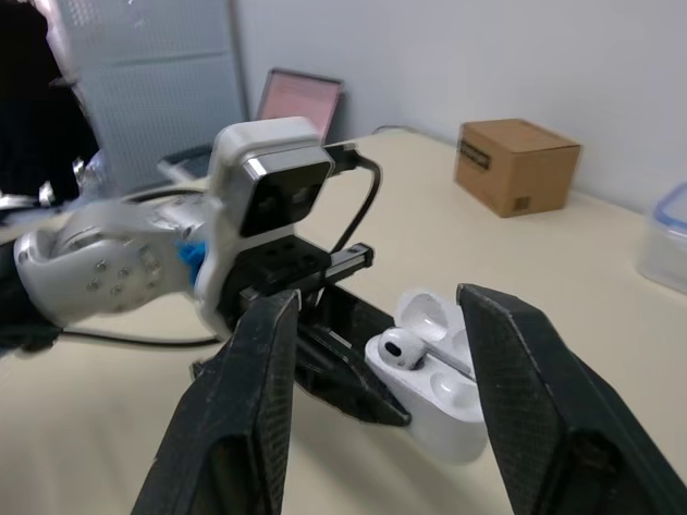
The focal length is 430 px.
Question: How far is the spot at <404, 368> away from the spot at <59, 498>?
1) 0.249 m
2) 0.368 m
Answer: 1

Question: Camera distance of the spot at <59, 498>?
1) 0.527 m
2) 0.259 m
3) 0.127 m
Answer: 2

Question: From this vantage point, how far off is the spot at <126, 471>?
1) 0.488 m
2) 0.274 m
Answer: 2

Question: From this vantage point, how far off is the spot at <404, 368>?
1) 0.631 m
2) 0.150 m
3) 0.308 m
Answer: 2

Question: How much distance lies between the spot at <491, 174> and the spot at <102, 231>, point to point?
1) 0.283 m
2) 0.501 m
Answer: 2

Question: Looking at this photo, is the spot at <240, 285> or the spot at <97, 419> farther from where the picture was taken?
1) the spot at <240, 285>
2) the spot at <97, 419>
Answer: 2

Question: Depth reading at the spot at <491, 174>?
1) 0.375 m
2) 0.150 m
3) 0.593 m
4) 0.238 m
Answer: 3

